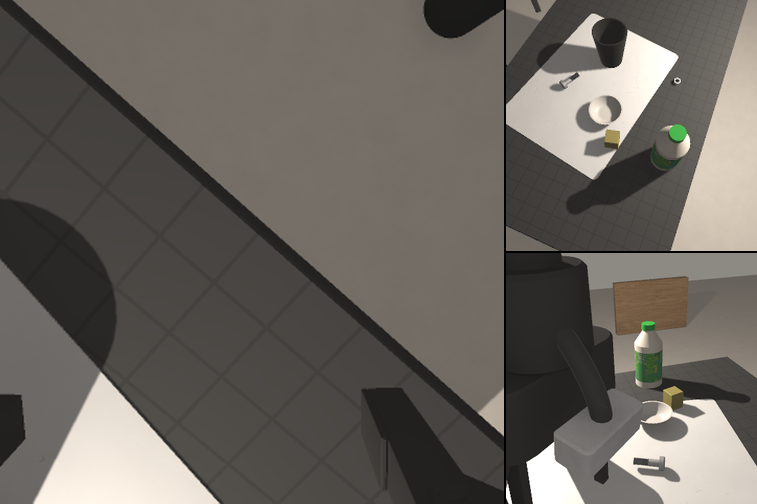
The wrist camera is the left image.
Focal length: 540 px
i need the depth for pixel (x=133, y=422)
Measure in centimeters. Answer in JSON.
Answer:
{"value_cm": 25.5}
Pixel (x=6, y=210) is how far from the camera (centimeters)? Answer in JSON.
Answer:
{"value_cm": 24.1}
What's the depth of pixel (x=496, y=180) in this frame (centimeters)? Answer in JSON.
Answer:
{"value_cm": 87.2}
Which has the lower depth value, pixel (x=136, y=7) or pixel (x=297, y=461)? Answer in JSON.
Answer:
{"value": "pixel (x=297, y=461)"}
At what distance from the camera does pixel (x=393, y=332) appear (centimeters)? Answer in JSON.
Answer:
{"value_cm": 93.0}
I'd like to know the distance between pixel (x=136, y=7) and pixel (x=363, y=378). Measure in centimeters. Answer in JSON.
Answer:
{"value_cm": 79.2}
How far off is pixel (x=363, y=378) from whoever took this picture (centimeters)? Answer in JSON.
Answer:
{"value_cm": 24.5}
